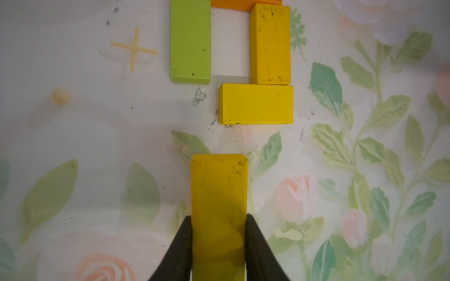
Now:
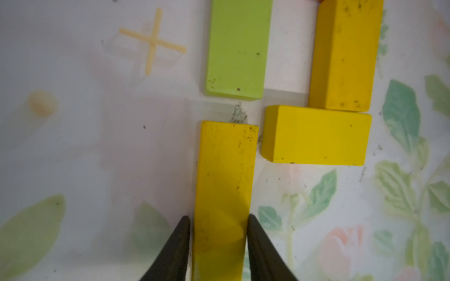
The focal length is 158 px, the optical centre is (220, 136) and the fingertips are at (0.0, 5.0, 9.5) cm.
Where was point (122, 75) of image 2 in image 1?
[114, 72]
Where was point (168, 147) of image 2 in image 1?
[150, 121]
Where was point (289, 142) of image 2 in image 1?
[233, 108]
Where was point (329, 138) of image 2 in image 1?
[263, 104]
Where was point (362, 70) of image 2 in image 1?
[281, 55]
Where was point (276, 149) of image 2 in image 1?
[224, 114]
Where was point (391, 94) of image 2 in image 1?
[315, 72]
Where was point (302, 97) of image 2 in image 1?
[246, 79]
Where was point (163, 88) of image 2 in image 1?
[143, 79]
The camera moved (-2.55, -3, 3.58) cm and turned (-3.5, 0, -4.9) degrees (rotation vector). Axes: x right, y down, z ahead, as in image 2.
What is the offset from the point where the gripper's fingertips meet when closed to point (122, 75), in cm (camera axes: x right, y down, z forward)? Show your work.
Same point in image 1: (114, 72)
Lens distortion: small, but non-square pixels can throw off triangulation
Depth by eye ≈ 8.3 cm
Right of the camera ≈ -5.1 cm
Down from the camera ≈ -3.0 cm
Offset = (right, down, depth) - fingertips = (-5.1, -3.0, 8.3) - (0.0, 5.0, 9.5) = (-5.1, -8.0, -1.2) cm
Between the fingers? no
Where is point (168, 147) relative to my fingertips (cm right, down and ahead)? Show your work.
Same point in image 1: (150, 121)
Lens distortion: small
With the camera's turn undone = (150, 121) rotated by (3.5, 0, 4.9) degrees = (151, 105)
Disparity in y = 105 - 147 = -42 px
Pixels from centre = 105 - 136 = -31 px
Depth = (focal length · move down - pixels from centre · move ahead) / disparity = (158 · (-3) - (-31) · 3.58) / (-42) = (-474 - (-110.98)) / (-42) = -363.02 / (-42) = 8.6 cm
Right of the camera = (x - centre x) · depth / focal length = (168 - 220) · 8.6 / 158 = -2.8 cm
Down from the camera = (y - centre y) · depth / focal length = (147 - 136) · 8.6 / 158 = 0.6 cm
Offset = (right, down, depth) - fingertips = (-2.8, 0.6, 8.6) - (0.0, 5.0, 9.5) = (-2.8, -4.4, -0.9) cm
Between the fingers? no
